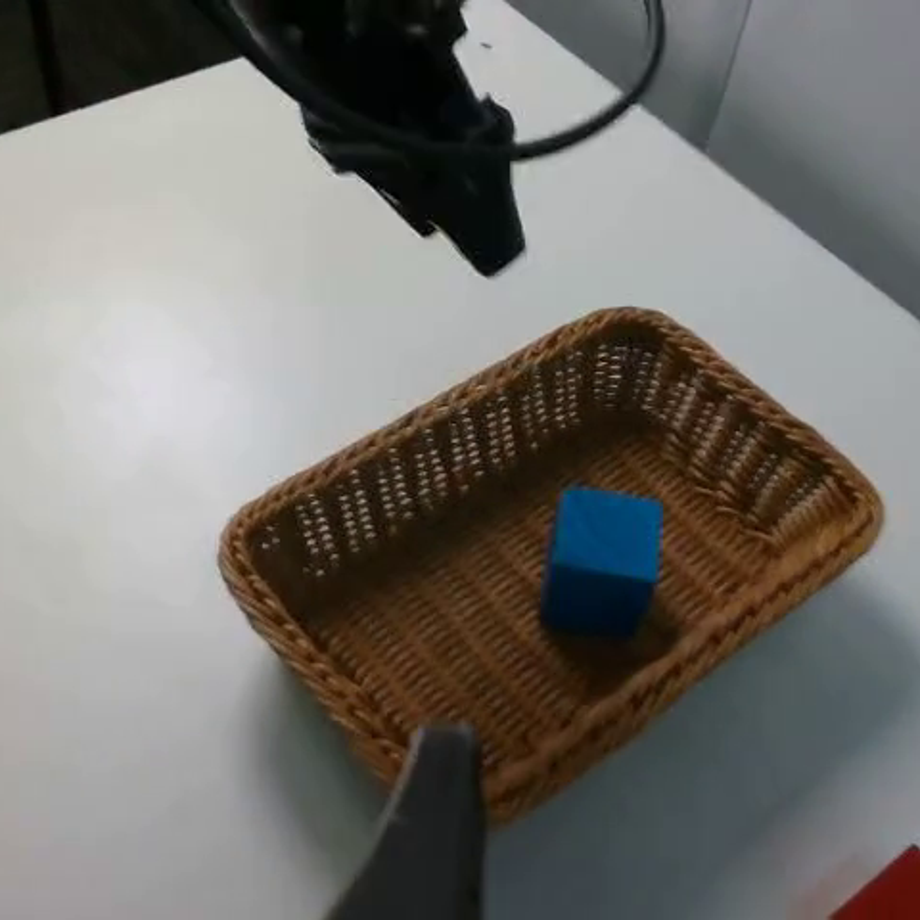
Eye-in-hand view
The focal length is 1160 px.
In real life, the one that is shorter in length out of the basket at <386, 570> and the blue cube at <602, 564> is the blue cube.
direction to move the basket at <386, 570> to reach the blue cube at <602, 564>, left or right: right
